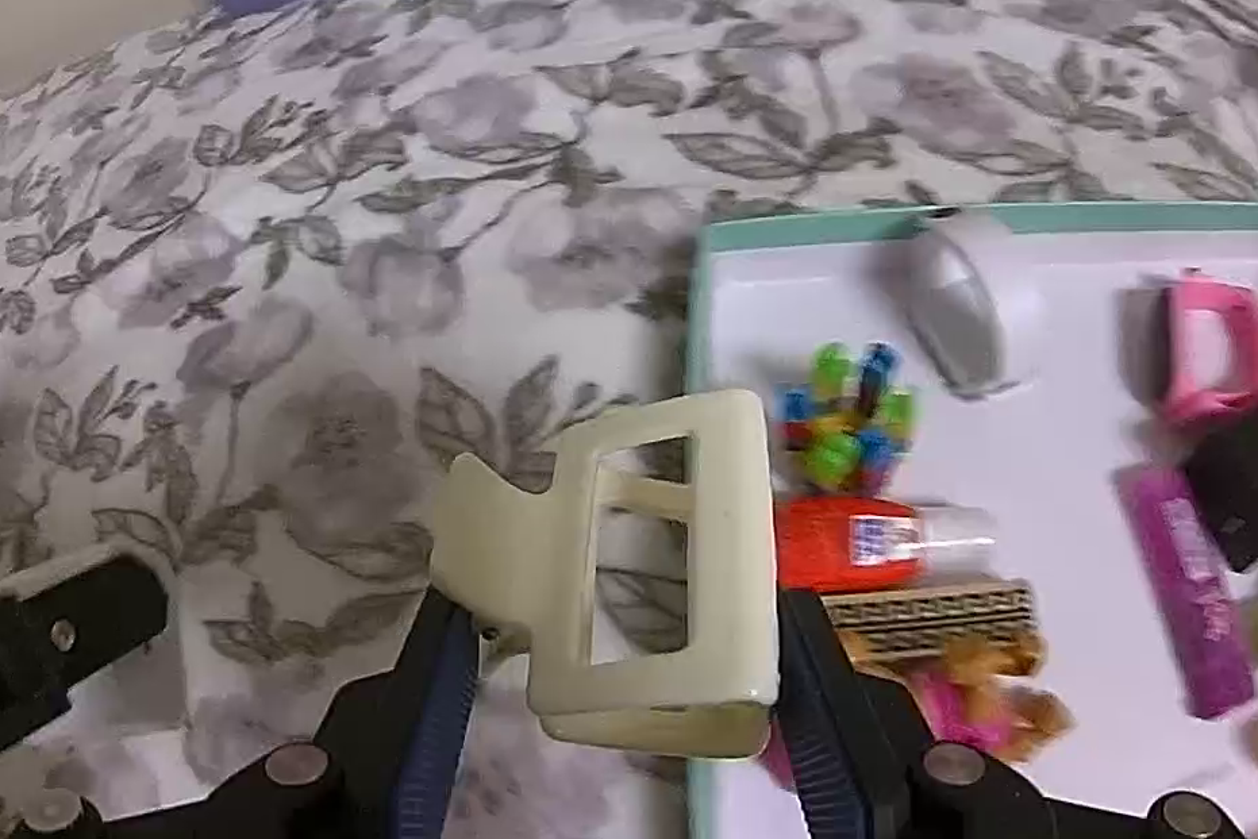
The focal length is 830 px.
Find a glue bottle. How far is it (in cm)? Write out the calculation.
Position in the image: (838, 543)
Edge pixels: (885, 500), (885, 588)
Apparent span = 588 - 500 = 88 px
Actual span ~ 2.4 cm
Distance from the camera = focal length * actual span / apparent span = 830 * 2.4 / 88 = 22.6 cm
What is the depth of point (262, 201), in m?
0.361
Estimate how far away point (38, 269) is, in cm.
39.8
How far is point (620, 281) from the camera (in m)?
0.307
